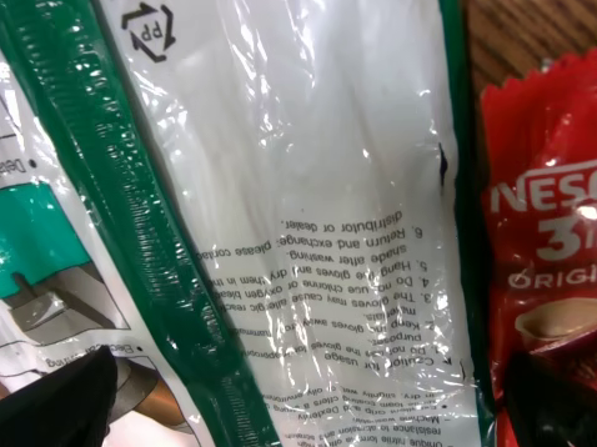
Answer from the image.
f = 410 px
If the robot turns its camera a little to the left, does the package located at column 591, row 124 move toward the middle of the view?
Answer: no
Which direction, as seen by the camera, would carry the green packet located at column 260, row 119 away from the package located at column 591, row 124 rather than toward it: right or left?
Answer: left
